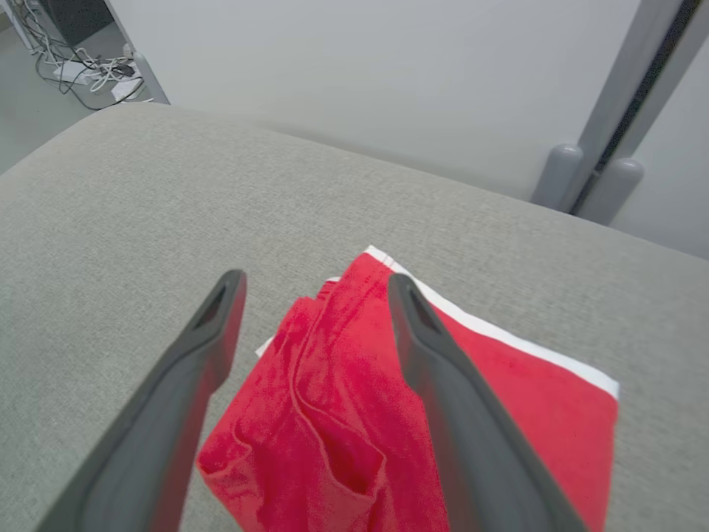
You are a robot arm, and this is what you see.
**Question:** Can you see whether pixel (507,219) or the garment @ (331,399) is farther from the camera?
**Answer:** Given pixel (507,219) and the garment @ (331,399), the farther one from the lens is pixel (507,219).

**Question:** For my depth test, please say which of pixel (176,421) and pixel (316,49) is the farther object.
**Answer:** Between pixel (176,421) and pixel (316,49), the one lying at greater depth is pixel (316,49).

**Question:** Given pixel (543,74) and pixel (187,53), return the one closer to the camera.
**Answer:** Looking at pixel (543,74) and pixel (187,53), the camera sits closer to pixel (543,74).

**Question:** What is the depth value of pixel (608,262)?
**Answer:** The distance from the camera to pixel (608,262) is 262mm.

